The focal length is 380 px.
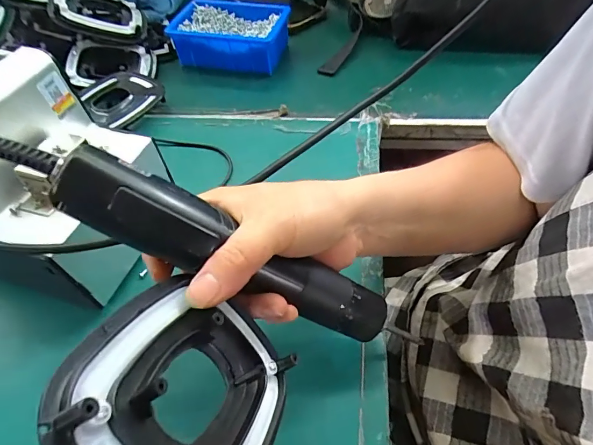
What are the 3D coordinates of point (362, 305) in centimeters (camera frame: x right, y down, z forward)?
(4.1, 5.1, 23.4)

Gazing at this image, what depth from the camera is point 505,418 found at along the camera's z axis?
314mm

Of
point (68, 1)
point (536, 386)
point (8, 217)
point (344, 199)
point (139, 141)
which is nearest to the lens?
point (344, 199)

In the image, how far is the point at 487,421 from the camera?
32.4cm

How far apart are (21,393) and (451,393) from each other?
0.352 metres

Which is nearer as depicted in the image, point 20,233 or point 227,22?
point 20,233

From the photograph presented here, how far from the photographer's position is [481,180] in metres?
0.299

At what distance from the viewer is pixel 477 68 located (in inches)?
19.76

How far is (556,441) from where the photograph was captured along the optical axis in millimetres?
235

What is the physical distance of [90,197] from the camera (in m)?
0.190

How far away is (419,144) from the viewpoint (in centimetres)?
48.4

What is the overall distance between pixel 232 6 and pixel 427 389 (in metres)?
0.555

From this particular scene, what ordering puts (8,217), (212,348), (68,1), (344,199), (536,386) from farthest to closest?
(68,1), (8,217), (536,386), (344,199), (212,348)

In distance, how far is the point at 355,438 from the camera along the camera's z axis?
252mm

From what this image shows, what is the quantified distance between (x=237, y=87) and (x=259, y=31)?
101mm

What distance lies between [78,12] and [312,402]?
1.800 ft

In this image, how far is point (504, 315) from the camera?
11.82 inches

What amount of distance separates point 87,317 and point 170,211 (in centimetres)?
17.9

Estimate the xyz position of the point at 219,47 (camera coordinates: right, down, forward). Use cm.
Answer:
(-9.9, -22.8, 51.4)

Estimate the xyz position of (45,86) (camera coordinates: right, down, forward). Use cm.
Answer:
(-18.1, -9.9, 29.4)

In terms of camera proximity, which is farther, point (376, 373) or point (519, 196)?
point (519, 196)

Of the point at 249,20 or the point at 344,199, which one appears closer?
the point at 344,199

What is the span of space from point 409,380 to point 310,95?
355 mm
